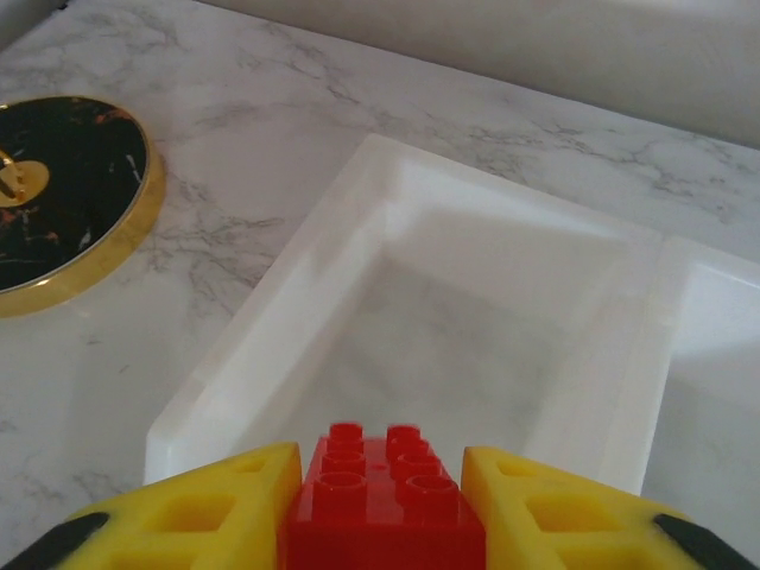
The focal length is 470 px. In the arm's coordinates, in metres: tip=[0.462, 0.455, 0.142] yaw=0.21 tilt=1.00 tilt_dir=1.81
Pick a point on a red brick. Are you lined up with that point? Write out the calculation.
Red brick: pixel (386, 505)
Going straight down, the gripper lands at: (382, 469)
Gap right in the image ≈ 0.001 m
Gap up in the image ≈ -0.008 m
Image right, in the arm's axes = (cos(yaw), sin(yaw)) = (cos(0.21), sin(0.21)) = (0.978, 0.208)
Image up, in the arm's axes = (-sin(yaw), cos(yaw)) = (-0.208, 0.978)
Move = gap right · image right + gap up · image up = 0.001 · (0.978, 0.208) + (-0.008) · (-0.208, 0.978) = (0.003, -0.008) m
New position = tip + move = (0.462, 0.455) + (0.003, -0.008) = (0.465, 0.447) m
Distance to move = √(0.003² + (-0.008)²) = 0.009 m
Lined up (within 0.02 m)? 0.009 < 0.02, so yes
